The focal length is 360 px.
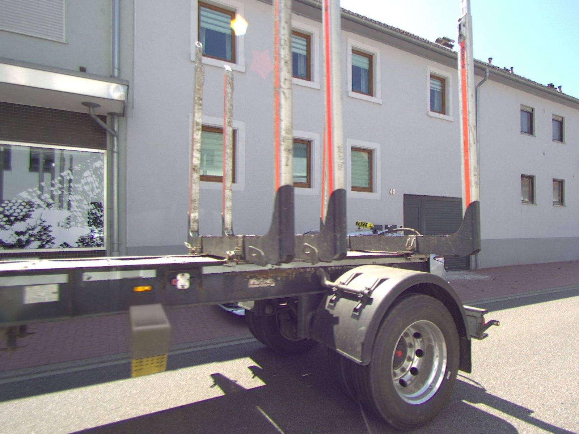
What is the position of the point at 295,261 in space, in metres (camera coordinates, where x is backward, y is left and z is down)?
(-3.01, -0.05, 0.36)

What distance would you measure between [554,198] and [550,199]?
1.33 feet

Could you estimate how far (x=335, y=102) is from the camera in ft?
7.75

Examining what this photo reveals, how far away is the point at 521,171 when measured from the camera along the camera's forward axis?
13.9m

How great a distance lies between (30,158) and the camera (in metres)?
1.61

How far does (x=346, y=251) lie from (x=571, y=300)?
7211 mm

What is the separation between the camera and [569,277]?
32.5 feet

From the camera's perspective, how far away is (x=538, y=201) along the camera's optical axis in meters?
14.3

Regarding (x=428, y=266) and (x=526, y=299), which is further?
(x=526, y=299)

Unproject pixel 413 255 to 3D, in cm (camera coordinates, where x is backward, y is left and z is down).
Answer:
(-368, -132, 39)

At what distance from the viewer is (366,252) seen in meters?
2.70

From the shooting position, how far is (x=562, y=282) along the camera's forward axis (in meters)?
9.20

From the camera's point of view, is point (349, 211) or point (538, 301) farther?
point (538, 301)

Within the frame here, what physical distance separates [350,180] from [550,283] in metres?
9.53

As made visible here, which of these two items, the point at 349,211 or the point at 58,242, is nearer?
the point at 349,211

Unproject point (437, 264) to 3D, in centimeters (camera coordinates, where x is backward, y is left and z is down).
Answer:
(-315, -135, 41)

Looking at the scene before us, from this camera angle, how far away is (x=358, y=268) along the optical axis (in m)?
3.28

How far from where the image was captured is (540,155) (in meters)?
14.4

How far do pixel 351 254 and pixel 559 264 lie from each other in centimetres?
1403

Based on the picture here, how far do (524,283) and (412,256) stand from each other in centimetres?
734

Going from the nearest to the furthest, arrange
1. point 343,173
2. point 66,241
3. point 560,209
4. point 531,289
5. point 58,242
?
1. point 343,173
2. point 58,242
3. point 66,241
4. point 531,289
5. point 560,209

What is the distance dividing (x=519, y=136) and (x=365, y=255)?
14364 millimetres

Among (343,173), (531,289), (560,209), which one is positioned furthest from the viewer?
(560,209)
